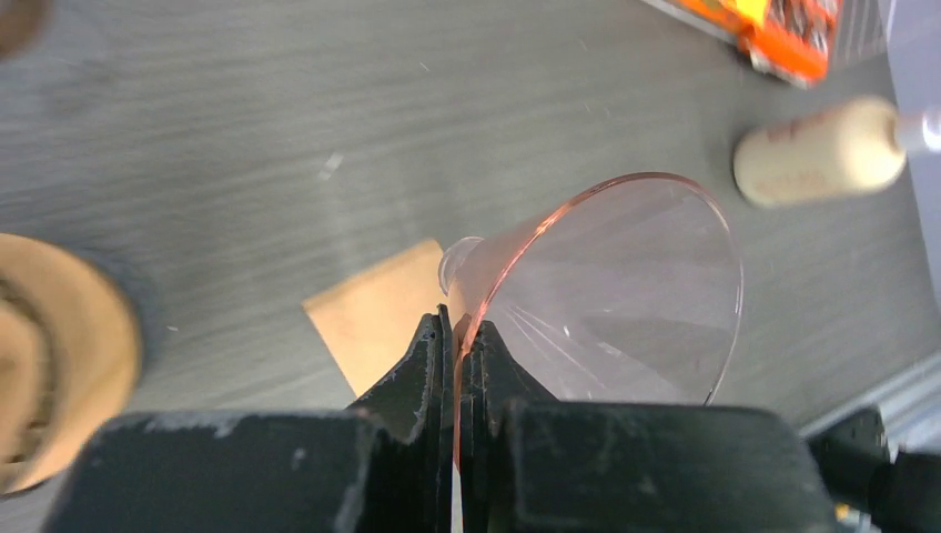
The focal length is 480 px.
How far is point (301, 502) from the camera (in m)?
0.030
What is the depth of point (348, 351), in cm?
36.7
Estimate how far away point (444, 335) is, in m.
0.121
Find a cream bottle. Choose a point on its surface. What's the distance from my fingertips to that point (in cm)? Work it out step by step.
Where the fingertips would meet: pixel (460, 327), depth: about 14.9 cm
Cream bottle: pixel (828, 156), depth: about 40.0 cm
Forward = object depth - fingertip depth = 40.0 - 14.9 = 25.1 cm
Right of the fingertips: about 30.5 cm
Down from the fingertips: about -11.3 cm
Distance = sqrt(forward^2 + right^2 + down^2) = sqrt(25.1^2 + 30.5^2 + (-11.3)^2) = 41.1 cm
